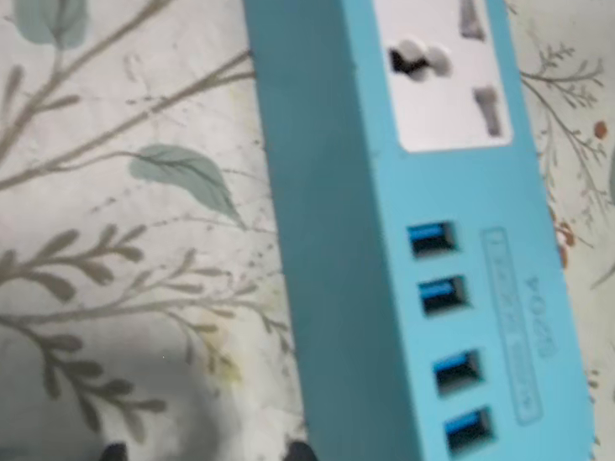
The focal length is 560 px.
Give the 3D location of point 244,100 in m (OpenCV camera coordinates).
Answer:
(-0.015, -0.027, 0.124)

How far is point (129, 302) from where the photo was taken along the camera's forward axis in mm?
104

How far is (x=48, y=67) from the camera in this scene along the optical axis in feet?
0.32

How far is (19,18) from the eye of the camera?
94mm

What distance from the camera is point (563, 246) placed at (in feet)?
0.62

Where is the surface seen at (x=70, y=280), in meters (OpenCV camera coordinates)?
(-0.043, 0.008, 0.097)

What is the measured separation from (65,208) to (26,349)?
2.3 cm

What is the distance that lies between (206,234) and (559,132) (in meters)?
0.13

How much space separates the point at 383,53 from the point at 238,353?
0.203ft

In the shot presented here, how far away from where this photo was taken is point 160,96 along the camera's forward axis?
0.11 metres

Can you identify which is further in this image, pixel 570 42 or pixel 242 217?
pixel 570 42

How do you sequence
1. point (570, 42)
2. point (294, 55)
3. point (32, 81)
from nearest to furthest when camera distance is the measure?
point (32, 81)
point (294, 55)
point (570, 42)

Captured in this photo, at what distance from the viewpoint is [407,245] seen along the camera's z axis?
0.11m

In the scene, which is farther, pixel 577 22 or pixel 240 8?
pixel 577 22

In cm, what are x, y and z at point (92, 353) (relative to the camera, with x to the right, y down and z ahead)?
(-3.9, 2.0, 9.9)

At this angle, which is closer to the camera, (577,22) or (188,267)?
(188,267)

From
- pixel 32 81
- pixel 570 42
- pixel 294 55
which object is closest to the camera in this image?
pixel 32 81

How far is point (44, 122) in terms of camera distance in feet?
0.31

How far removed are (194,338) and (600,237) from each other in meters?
0.15

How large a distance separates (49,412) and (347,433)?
5.5 centimetres

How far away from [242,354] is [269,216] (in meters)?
0.03

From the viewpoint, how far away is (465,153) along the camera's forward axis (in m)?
0.12

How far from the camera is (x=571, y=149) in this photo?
7.84 inches
